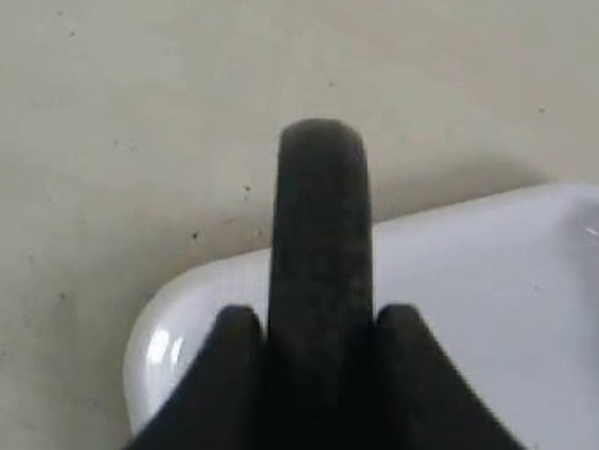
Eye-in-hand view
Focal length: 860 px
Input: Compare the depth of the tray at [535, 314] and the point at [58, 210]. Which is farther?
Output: Looks like the tray at [535, 314].
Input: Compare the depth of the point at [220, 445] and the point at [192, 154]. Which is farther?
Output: Looks like the point at [192, 154].
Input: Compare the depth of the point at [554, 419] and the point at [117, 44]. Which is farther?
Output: Looks like the point at [554, 419].
